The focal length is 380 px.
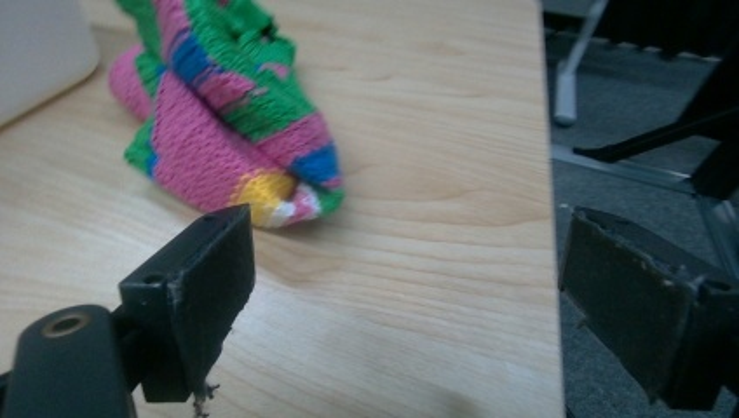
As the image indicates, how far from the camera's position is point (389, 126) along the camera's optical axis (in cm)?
22.7

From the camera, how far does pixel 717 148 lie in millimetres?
903

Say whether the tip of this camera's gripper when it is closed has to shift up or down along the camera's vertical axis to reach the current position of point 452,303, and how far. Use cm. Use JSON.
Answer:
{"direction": "down", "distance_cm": 3.0}

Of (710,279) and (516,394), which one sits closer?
(710,279)

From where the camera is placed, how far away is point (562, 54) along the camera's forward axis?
1512mm

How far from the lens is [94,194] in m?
0.173

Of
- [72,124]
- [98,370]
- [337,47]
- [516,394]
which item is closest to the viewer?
[98,370]

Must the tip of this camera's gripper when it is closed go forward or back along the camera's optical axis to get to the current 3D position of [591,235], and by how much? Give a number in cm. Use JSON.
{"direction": "back", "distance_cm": 3.2}

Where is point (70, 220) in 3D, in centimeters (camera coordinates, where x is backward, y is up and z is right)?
(-16.3, -0.5, -12.9)

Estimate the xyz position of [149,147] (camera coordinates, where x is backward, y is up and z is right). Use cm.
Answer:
(-16.1, 2.6, -9.4)

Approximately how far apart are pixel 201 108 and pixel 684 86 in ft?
6.127

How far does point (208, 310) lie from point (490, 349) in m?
0.102

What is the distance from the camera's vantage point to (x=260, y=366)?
4.95 inches

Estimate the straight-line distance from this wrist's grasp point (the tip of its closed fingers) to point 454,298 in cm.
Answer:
5.2

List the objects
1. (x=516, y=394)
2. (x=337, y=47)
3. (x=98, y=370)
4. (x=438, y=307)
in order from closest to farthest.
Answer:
1. (x=98, y=370)
2. (x=516, y=394)
3. (x=438, y=307)
4. (x=337, y=47)

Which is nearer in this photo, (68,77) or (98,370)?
(98,370)

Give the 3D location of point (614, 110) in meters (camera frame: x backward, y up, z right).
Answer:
(-1.283, 0.335, 0.837)

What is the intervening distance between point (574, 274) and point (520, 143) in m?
0.153

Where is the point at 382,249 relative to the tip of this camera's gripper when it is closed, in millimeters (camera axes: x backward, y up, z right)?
(-50, -11, -3)

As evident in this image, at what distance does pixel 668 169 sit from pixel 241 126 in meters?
1.277

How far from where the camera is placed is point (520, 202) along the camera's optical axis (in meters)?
0.189

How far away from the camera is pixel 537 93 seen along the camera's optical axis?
0.268m

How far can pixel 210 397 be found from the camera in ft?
0.385

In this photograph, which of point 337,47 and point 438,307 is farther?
point 337,47

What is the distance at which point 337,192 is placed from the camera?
0.499 ft

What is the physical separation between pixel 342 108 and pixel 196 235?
0.571 feet

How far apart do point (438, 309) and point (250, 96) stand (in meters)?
0.106
